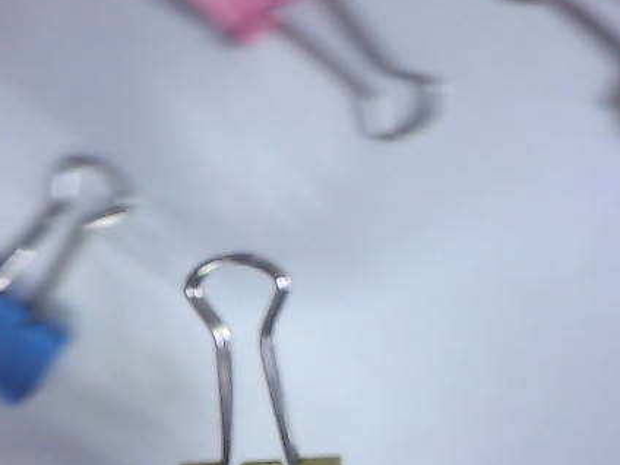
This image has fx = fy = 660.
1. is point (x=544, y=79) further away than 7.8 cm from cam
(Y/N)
Y
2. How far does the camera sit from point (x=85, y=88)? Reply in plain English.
The distance between the lens and point (x=85, y=88) is 12.3 cm.
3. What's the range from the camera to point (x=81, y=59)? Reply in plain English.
Looking through the camera, point (x=81, y=59) is about 12.2 cm away.
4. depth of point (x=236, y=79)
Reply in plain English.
Point (x=236, y=79) lies at roughly 12.2 cm from the camera.
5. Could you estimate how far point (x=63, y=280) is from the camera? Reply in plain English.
The range from the camera to point (x=63, y=280) is 13.1 cm.
